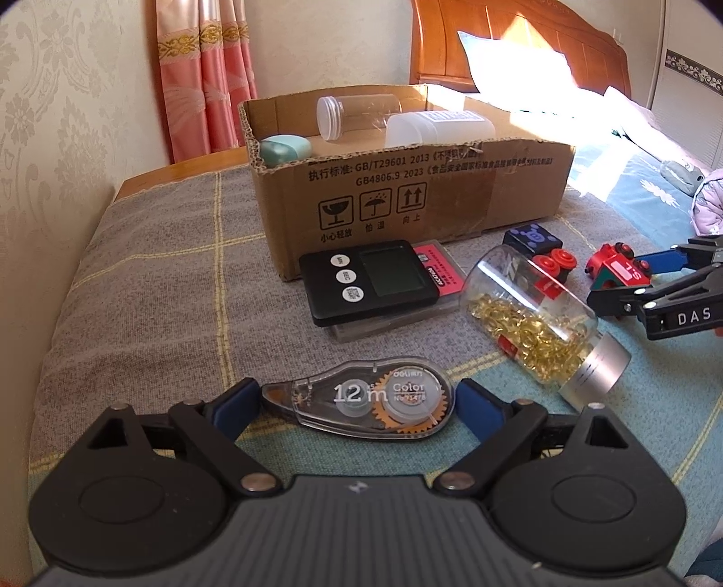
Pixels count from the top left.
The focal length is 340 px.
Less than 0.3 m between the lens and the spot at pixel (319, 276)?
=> Yes.
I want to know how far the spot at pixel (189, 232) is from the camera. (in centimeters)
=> ~24.5 cm.
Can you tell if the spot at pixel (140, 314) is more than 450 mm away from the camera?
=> No.
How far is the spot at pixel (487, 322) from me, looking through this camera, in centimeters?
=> ~17.4 cm.
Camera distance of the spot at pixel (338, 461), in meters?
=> ~0.134 m.
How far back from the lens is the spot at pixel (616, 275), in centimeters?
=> ~18.1 cm.
